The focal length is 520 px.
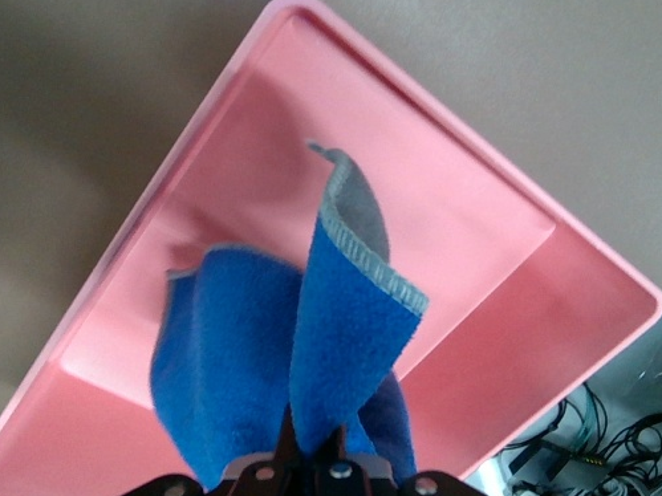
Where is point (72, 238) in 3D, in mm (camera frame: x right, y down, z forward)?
(-163, -6, 328)

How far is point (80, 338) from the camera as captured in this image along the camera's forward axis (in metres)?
0.37

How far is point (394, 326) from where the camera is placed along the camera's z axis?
0.452 ft

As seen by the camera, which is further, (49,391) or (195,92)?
(49,391)

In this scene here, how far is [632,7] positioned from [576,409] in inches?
52.16

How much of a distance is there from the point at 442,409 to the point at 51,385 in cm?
27.2

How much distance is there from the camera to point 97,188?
12.34 inches

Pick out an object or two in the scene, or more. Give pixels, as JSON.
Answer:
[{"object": "deep blue fabric towel", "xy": [289, 360]}]

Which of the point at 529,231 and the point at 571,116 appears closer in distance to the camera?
the point at 571,116

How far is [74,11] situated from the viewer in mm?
266

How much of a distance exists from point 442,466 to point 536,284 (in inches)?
5.23

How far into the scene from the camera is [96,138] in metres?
0.30

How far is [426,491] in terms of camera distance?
0.11 metres

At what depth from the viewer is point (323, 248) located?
14.1 centimetres

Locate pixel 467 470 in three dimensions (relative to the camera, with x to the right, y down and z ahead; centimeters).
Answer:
(8.3, 13.5, 30.9)

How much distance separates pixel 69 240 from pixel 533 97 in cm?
30.0

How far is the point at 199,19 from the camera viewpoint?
0.888 feet

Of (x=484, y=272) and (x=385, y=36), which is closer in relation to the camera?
(x=385, y=36)
